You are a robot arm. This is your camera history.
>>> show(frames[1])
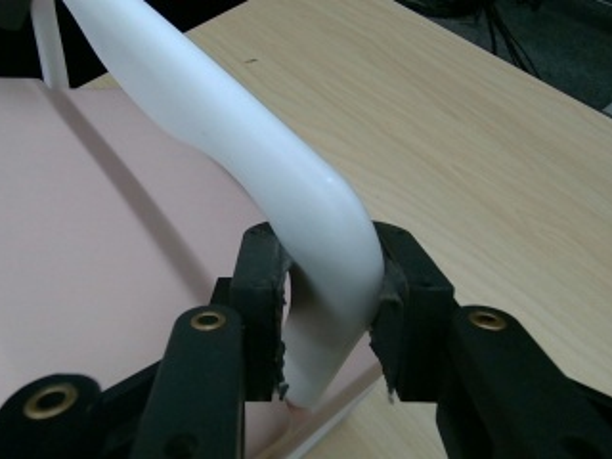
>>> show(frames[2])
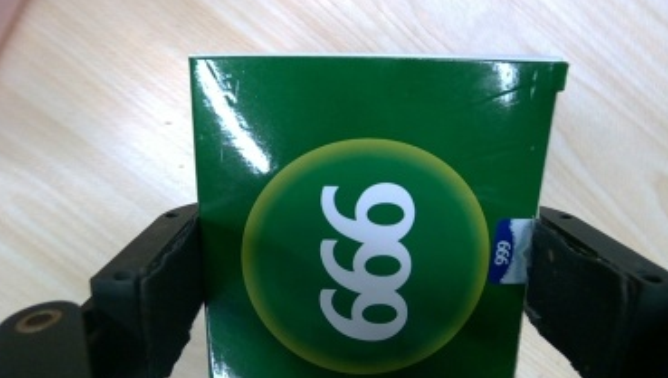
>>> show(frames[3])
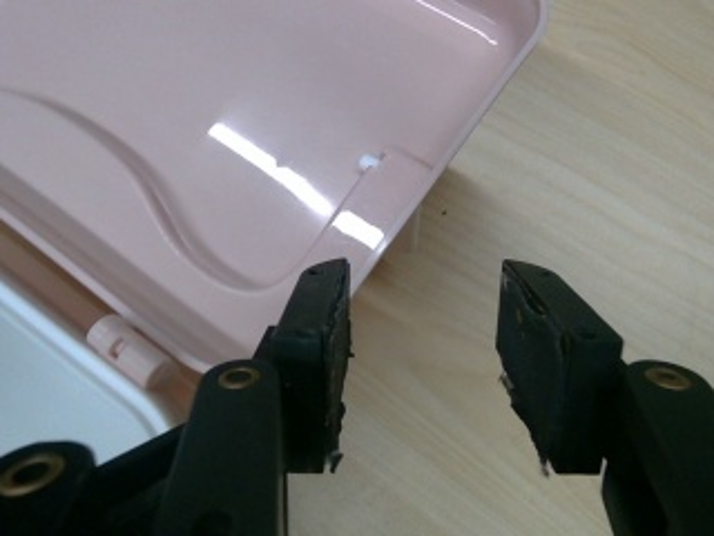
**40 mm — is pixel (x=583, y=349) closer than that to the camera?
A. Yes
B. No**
B. No

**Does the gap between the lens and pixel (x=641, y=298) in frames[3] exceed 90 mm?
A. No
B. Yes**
B. Yes

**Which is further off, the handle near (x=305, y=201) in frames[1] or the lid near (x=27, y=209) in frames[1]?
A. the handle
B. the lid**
B. the lid

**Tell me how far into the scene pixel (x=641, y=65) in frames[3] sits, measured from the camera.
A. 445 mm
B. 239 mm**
B. 239 mm

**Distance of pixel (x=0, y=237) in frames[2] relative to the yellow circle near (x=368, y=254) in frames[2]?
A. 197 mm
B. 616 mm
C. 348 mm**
A. 197 mm

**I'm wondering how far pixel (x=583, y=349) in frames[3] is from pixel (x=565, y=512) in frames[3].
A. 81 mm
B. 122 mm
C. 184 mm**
C. 184 mm

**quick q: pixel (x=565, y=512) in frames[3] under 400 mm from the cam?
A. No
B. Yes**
B. Yes

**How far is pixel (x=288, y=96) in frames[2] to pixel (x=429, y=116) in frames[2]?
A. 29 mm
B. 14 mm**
A. 29 mm

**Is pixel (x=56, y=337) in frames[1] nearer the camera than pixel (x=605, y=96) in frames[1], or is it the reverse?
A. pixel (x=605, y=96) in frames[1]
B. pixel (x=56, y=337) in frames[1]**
B. pixel (x=56, y=337) in frames[1]

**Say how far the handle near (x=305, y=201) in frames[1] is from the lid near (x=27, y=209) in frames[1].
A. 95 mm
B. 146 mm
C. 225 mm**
B. 146 mm

